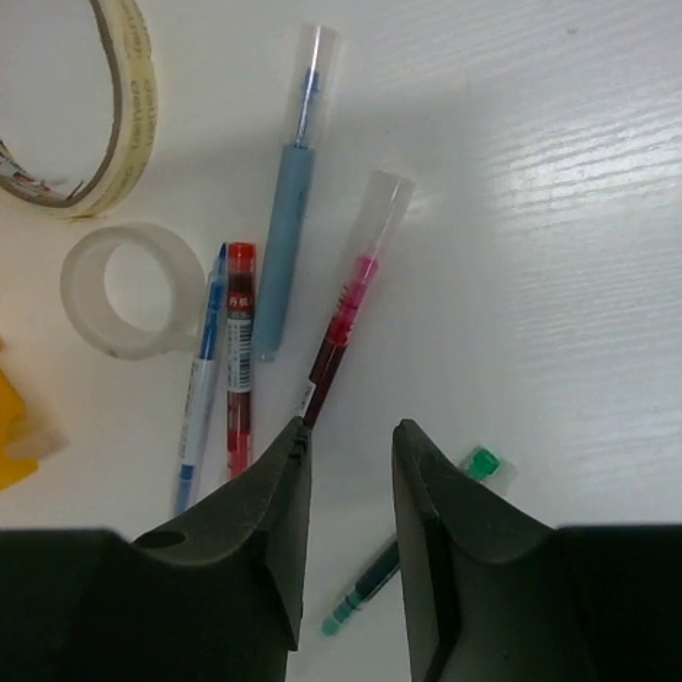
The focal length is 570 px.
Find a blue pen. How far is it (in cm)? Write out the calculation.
Pixel: (317, 47)
Opposite edges: (259, 360), (322, 27)
Size in pixels = √((322 - 259)² + (360 - 27)²) = 339 px
Real size ≈ 12.1 cm
Depth = focal length × real size / size in pixels = 570 × 12.1 / 339 = 20.3 cm
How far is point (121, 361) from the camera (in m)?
0.240
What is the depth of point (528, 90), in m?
0.190
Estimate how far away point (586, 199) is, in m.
0.196
